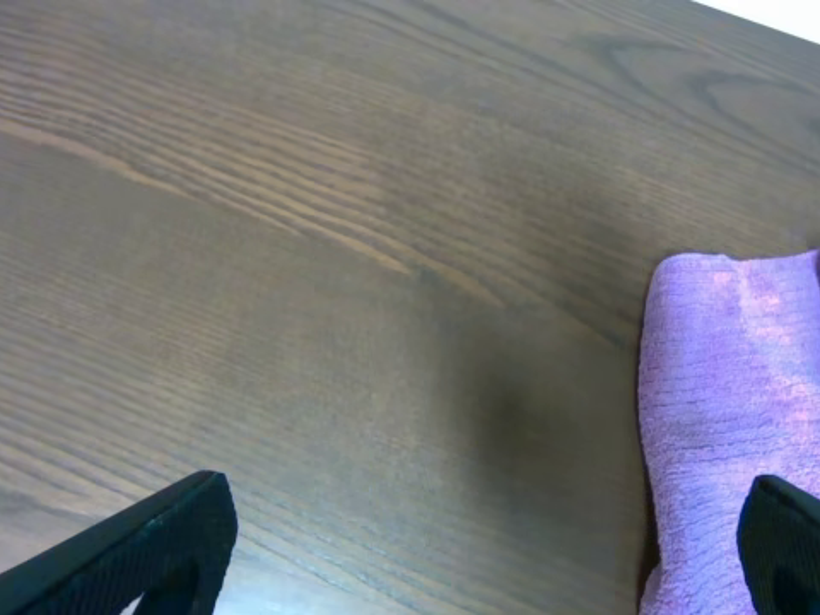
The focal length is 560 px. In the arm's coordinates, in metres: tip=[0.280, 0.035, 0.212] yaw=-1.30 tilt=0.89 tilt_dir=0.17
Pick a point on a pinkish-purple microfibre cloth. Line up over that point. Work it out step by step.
Pinkish-purple microfibre cloth: at (773, 395)
Going straight down, the gripper lands at: (423, 540)
Error right in the picture ≈ 0.218 m
Error up in the picture ≈ 0.089 m
Picture right, in the arm's axes = (cos(yaw), sin(yaw)) = (cos(-1.30), sin(-1.30)) = (0.267, -0.964)
Picture up, in the arm's axes = (-sin(yaw), cos(yaw)) = (0.964, 0.267)
Move = error right × picture right + error up × picture up = 0.218 × (0.267, -0.964) + 0.089 × (0.964, 0.267) = (0.144, -0.186) m
New position = tip + move = (0.280, 0.035) + (0.144, -0.186) = (0.424, -0.151) m
Length of the move = √(0.144² + (-0.186)²) = 0.235 m
Lined up before moving (within 0.02 m)? 0.235 ≥ 0.02, so no
